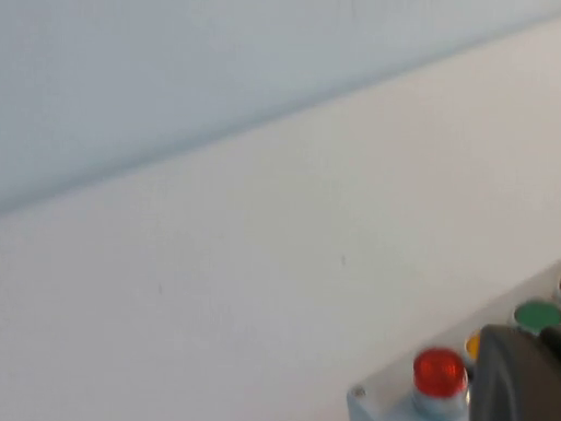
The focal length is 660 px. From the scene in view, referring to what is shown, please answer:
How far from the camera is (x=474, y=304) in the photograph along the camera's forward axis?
1.347ft

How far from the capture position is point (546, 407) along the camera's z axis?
8.6 centimetres

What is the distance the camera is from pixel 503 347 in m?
0.10

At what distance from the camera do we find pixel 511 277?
423mm

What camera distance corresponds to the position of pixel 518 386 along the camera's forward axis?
0.09 m

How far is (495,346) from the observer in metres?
0.11

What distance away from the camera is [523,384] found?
92 millimetres
